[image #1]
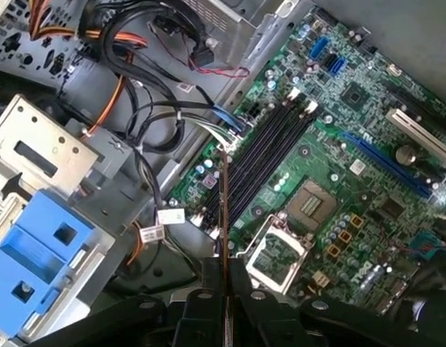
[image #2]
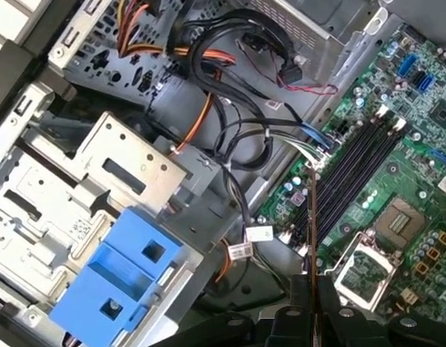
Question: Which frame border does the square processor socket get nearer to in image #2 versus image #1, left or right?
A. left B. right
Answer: B.

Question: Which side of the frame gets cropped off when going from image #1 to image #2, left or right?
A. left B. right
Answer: B.

